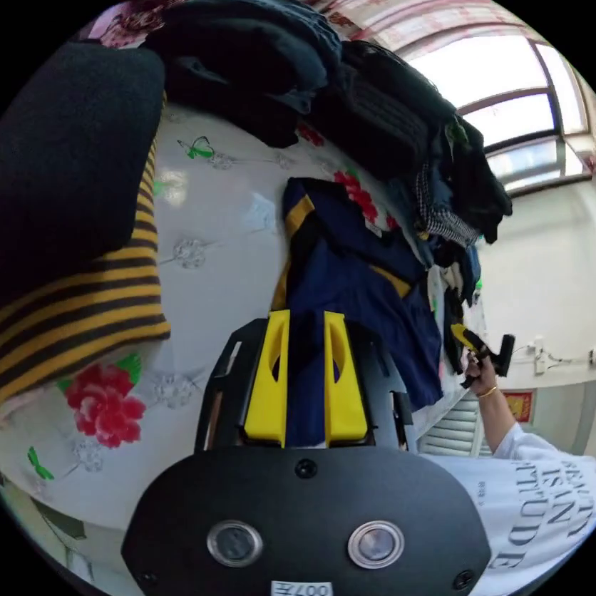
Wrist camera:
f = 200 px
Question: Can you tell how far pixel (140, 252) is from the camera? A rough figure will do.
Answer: 12 cm

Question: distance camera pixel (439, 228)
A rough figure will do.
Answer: 44 cm

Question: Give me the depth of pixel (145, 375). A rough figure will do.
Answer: 14 cm

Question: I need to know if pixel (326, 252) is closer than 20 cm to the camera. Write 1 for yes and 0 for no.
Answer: 0

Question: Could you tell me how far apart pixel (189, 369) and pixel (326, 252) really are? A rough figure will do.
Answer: 23 cm

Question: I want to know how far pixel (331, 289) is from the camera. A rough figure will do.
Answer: 27 cm

